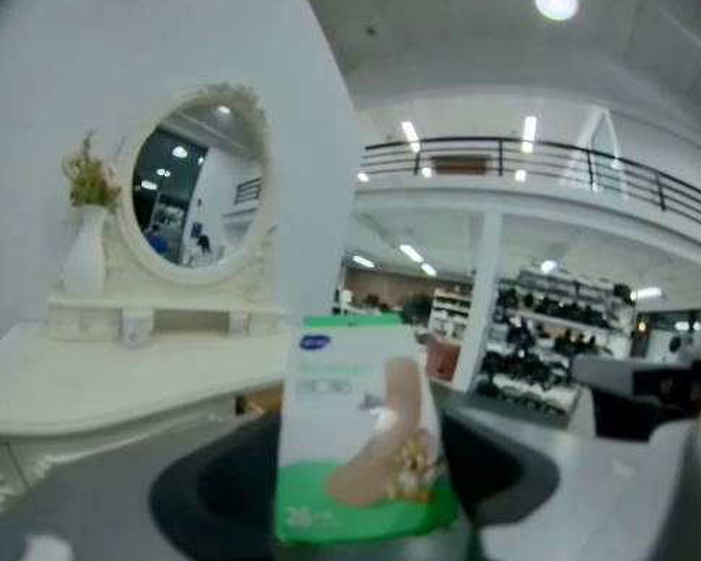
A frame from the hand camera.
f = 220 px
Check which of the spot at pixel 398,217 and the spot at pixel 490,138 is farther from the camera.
the spot at pixel 398,217

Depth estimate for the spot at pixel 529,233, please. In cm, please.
271 centimetres

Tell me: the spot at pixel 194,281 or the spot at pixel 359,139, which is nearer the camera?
the spot at pixel 194,281

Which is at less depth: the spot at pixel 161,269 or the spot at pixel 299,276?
the spot at pixel 161,269

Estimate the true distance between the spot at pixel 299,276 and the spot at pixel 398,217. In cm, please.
316 centimetres

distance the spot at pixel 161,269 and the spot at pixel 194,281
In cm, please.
11 centimetres

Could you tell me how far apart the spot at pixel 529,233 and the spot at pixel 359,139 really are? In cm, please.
296 centimetres

